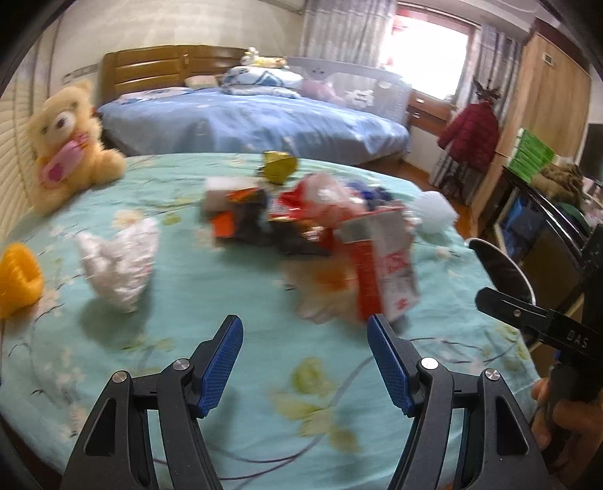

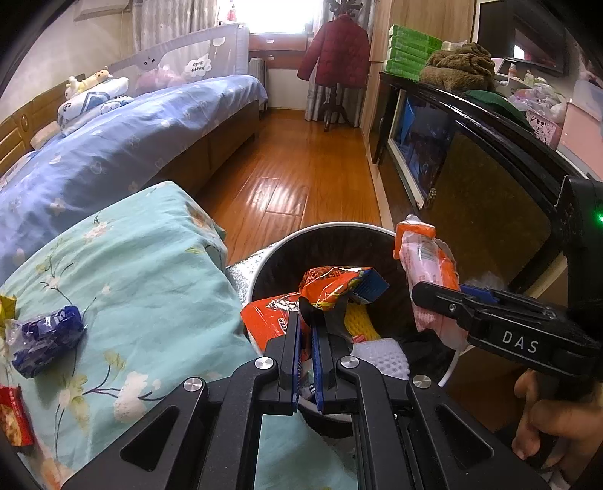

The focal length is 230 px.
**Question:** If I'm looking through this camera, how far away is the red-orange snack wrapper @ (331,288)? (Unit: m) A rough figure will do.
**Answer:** About 0.11 m from the camera.

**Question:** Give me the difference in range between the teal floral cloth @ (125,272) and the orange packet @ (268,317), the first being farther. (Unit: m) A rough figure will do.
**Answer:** About 0.05 m further away.

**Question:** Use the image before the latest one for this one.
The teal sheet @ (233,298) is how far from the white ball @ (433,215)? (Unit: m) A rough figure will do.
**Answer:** roughly 0.30 m

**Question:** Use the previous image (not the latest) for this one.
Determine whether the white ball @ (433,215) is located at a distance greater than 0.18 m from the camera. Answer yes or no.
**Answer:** Yes.

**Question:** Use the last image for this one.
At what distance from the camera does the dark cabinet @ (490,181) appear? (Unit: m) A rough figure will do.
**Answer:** That's 0.31 m.

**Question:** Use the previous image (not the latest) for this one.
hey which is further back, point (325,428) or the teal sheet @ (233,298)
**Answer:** The teal sheet @ (233,298) sits farther back.

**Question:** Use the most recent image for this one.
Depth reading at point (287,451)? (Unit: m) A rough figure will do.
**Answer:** Around 0.11 m.

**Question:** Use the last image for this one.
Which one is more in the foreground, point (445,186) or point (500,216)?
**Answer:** Point (500,216) is closest.

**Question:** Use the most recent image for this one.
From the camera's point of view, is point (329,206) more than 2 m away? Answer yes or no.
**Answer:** No.

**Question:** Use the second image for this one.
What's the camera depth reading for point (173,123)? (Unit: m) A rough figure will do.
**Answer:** About 0.65 m from the camera.

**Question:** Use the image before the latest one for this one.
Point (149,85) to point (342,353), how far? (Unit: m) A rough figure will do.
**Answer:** Looks like 2.38 m.

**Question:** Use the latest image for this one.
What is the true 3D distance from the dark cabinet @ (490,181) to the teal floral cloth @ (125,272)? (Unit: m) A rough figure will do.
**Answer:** Around 0.54 m.

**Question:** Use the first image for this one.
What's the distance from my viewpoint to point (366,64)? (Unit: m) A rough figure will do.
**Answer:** About 1.93 m from the camera.

